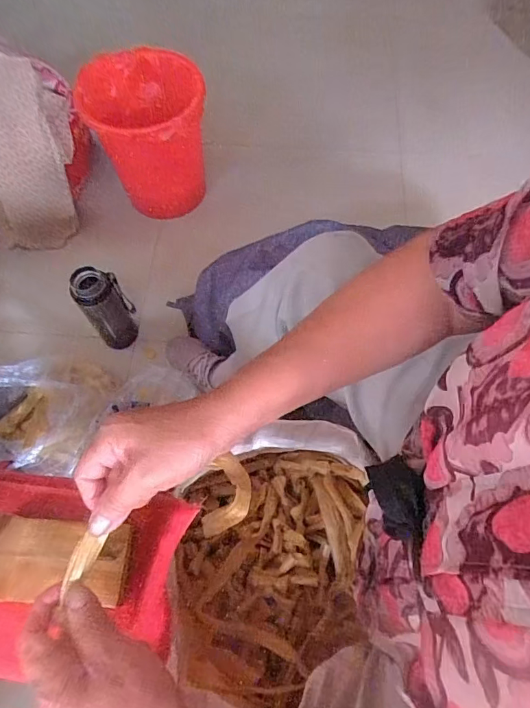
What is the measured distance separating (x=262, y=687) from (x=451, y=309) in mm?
448

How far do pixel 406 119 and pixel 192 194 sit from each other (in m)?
0.78

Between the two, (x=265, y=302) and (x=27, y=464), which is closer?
(x=265, y=302)

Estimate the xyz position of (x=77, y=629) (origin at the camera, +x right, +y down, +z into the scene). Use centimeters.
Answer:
(-11.6, 17.0, 27.3)

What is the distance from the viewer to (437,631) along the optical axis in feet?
0.79

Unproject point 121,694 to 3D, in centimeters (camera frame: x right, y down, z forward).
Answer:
(-8.0, 19.0, 24.7)

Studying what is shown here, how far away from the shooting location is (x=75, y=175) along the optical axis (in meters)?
0.92

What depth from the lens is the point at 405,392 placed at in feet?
1.49

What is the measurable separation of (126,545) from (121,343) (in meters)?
0.58

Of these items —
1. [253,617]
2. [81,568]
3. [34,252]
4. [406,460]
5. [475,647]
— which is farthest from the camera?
[34,252]

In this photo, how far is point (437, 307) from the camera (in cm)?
32.1

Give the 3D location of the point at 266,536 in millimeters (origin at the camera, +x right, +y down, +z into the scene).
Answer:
(2, 242, 586)

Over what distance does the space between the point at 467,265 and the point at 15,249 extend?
962 millimetres

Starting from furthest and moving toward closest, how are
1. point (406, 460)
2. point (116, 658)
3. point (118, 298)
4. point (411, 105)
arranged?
point (411, 105) > point (118, 298) > point (406, 460) > point (116, 658)

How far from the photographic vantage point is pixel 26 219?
92.8 centimetres

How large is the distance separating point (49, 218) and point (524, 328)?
98.0cm

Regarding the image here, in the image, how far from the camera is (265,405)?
0.31m

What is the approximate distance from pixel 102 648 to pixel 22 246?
91.5 cm

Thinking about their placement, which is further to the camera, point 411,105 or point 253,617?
point 411,105

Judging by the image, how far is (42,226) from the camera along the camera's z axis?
958 mm

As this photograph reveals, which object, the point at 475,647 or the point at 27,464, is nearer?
the point at 475,647

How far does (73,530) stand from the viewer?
364mm

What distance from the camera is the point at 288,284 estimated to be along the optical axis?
19.40 inches
